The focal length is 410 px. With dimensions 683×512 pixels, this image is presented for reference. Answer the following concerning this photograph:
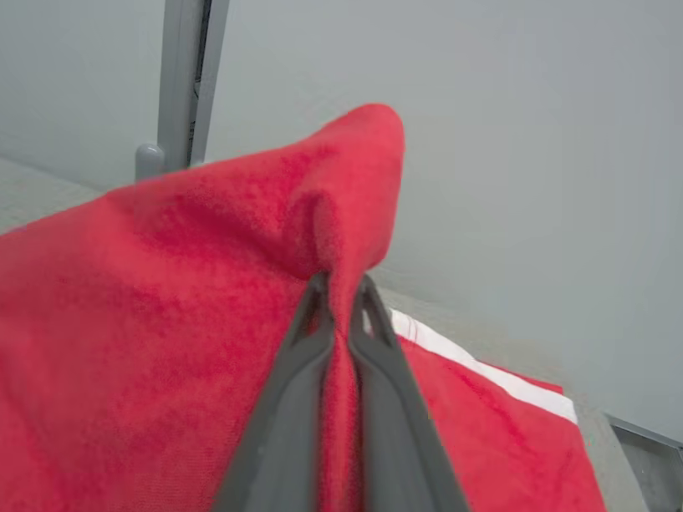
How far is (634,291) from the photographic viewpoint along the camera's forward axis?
0.598 m

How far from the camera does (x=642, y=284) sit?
588 millimetres

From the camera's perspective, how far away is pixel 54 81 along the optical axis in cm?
50.4

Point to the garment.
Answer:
(89, 367)

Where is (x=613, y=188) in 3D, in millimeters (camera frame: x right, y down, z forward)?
(339, -85, 501)

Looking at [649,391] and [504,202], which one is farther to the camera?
[649,391]

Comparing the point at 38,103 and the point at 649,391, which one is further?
the point at 649,391

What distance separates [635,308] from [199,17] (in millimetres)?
723

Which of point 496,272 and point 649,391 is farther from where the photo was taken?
point 649,391

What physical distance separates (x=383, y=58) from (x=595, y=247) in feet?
1.262

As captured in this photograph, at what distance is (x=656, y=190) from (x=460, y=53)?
30.4 cm

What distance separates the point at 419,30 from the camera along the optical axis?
422 millimetres

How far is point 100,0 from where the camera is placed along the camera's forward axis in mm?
440

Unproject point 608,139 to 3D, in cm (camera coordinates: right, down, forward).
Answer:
(30.8, -13.6, 46.4)

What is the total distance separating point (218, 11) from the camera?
1.435ft

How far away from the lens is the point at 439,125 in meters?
0.481

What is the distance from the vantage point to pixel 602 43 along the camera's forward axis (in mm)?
405

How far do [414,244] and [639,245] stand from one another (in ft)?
1.004
